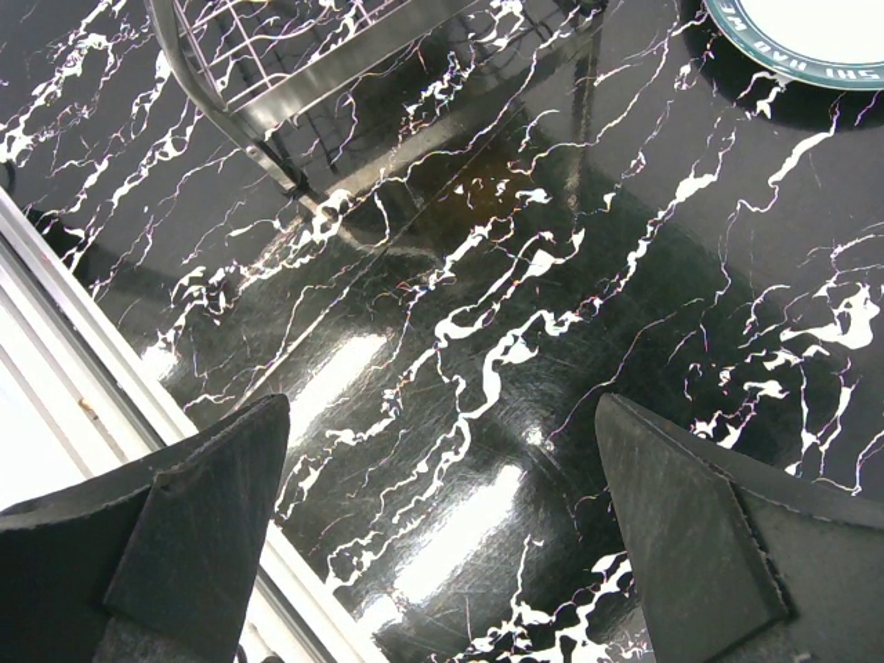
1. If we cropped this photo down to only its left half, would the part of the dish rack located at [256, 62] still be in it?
yes
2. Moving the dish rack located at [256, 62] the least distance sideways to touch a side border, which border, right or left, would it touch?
left
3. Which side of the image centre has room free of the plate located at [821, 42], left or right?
left
